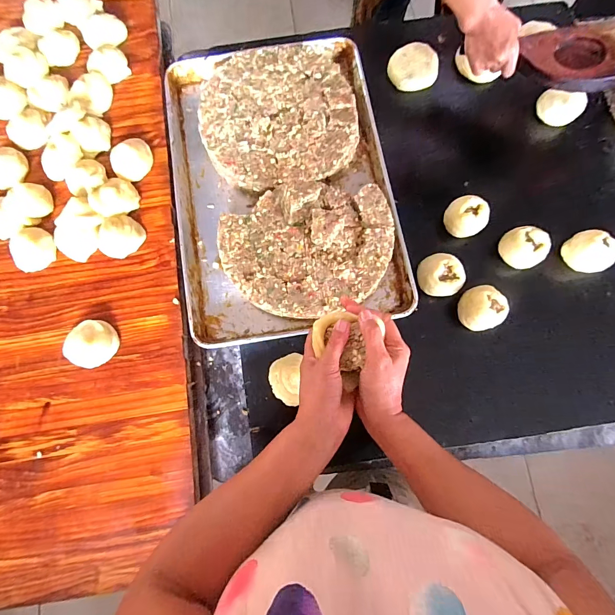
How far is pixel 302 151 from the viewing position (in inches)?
24.99

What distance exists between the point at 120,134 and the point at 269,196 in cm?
35.4

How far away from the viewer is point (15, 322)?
572 millimetres

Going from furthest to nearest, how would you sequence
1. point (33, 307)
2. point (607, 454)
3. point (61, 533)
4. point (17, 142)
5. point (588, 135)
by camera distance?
1. point (607, 454)
2. point (588, 135)
3. point (17, 142)
4. point (33, 307)
5. point (61, 533)

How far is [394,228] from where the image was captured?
60.9 centimetres

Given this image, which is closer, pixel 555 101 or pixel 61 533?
pixel 61 533

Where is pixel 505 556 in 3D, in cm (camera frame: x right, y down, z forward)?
(14.6, 18.5, 25.6)

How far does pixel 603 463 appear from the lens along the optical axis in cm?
132.5

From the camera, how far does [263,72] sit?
0.664 meters

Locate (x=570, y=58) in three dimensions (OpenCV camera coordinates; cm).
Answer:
(45.9, -43.7, 60.7)

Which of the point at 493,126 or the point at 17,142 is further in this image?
the point at 493,126

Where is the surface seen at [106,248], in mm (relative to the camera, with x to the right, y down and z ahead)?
(-372, -110, 600)

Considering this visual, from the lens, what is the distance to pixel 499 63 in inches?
24.74

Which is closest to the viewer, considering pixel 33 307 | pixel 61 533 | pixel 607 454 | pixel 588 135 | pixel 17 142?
pixel 61 533

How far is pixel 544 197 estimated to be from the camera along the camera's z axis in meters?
0.771

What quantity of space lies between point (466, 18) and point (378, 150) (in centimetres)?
26.3

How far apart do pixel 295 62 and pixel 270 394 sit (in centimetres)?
66.2

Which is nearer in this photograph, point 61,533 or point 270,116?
point 61,533

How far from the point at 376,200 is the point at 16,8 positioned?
0.932 meters

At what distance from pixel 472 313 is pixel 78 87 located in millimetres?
881

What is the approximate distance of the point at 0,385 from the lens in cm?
56.3

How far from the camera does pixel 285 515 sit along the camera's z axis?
1.080ft

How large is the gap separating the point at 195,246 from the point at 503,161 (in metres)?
0.715
